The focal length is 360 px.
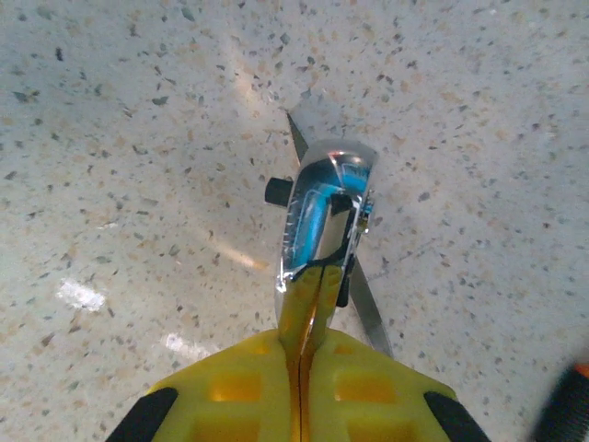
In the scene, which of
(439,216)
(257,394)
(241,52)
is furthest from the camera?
(439,216)

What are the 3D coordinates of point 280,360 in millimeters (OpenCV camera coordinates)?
(-3, 29, 73)

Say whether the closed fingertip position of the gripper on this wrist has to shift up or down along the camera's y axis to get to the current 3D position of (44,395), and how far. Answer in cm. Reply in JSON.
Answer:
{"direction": "down", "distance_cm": 2.2}

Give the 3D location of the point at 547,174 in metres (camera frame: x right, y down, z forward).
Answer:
(0.095, -0.017, 0.133)

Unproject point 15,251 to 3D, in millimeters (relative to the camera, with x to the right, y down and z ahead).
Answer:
(-83, 9, 105)

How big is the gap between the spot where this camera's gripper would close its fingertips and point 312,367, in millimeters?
23

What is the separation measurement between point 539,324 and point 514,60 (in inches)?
4.06

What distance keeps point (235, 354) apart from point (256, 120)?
2.71 inches

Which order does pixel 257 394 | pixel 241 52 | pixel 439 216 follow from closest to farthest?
pixel 257 394
pixel 241 52
pixel 439 216

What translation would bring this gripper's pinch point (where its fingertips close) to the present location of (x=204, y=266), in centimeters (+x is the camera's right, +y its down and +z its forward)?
(-3.0, -1.9, 2.3)

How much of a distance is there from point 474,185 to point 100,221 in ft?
0.413

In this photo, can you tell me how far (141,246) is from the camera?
11.1cm

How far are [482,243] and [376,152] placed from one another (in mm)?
55

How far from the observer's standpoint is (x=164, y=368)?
0.120 metres

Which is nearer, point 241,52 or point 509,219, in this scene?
point 241,52

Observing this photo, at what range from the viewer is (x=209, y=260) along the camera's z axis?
116 millimetres

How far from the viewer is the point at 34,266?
0.350 ft

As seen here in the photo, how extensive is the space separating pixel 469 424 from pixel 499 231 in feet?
0.322

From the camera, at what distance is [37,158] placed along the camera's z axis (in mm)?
102

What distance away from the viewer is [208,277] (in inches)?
4.60

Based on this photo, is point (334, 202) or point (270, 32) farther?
point (270, 32)

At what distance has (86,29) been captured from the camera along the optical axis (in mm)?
98

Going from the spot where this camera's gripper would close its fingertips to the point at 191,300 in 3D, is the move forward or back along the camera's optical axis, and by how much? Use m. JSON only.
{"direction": "forward", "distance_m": 0.024}

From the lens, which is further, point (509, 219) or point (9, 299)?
point (509, 219)

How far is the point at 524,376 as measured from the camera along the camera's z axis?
0.486 feet

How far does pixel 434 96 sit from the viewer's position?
12.0 cm

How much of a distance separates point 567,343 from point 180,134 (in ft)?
0.567
